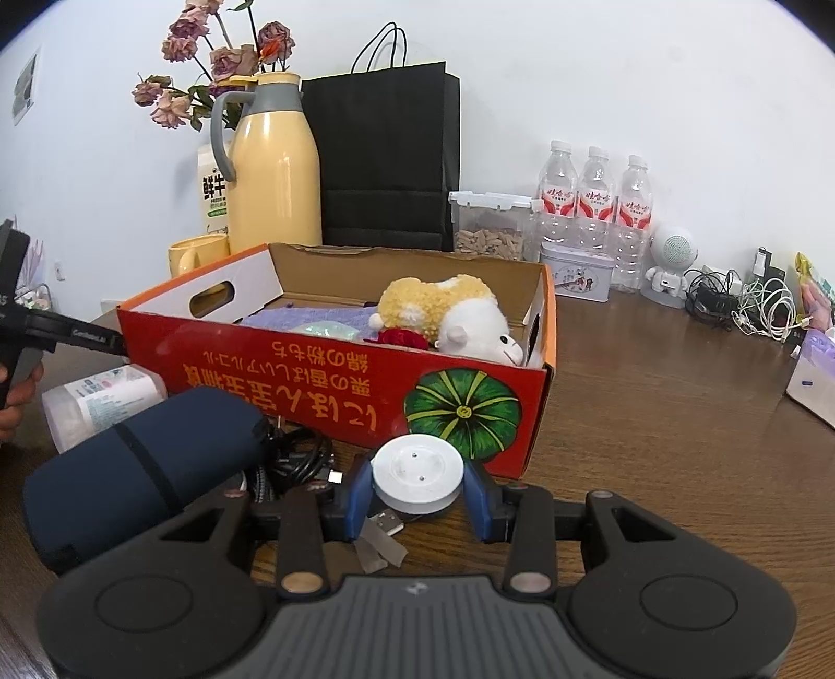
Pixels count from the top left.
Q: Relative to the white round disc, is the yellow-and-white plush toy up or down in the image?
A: up
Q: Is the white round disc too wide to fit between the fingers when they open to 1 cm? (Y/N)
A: Y
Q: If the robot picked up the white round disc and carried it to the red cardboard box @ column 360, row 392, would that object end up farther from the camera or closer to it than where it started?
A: farther
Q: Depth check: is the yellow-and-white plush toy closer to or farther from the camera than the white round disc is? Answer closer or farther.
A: farther
